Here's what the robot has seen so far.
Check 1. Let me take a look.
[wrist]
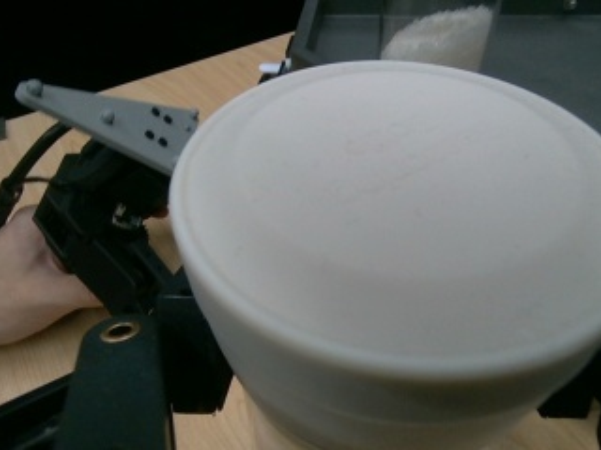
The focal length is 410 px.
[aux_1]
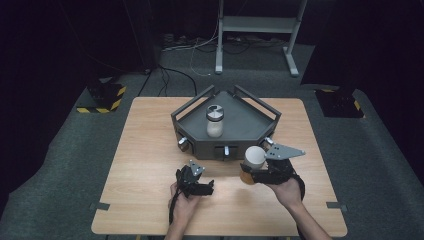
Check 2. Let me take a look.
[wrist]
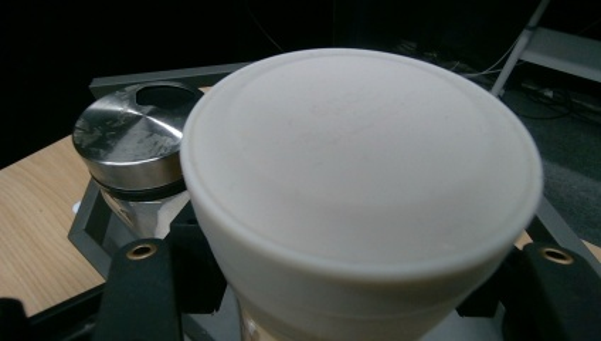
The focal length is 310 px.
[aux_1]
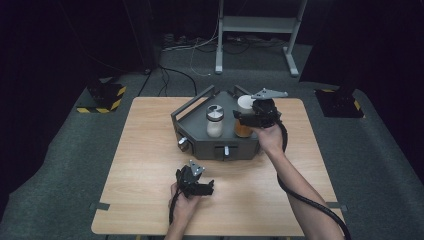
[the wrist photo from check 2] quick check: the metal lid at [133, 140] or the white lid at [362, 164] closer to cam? The white lid, I think.
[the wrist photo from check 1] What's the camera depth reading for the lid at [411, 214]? It's about 0.062 m away.
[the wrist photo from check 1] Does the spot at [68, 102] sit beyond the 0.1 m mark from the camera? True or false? True
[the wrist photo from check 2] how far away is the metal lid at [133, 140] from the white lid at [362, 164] About 0.087 m apart.
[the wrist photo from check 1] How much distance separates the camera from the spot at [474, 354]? The spot at [474, 354] sits about 0.048 m away.
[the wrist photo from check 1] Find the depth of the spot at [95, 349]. The spot at [95, 349] sits about 0.070 m away.
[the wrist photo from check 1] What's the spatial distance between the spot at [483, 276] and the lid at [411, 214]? approx 0.014 m
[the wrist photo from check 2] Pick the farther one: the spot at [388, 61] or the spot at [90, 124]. The spot at [90, 124] is further away.
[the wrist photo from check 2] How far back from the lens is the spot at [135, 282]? It's about 0.064 m away.
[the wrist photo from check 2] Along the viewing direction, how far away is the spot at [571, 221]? 1.122 m or so.
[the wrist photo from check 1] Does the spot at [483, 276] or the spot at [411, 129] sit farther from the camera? That's the spot at [411, 129].
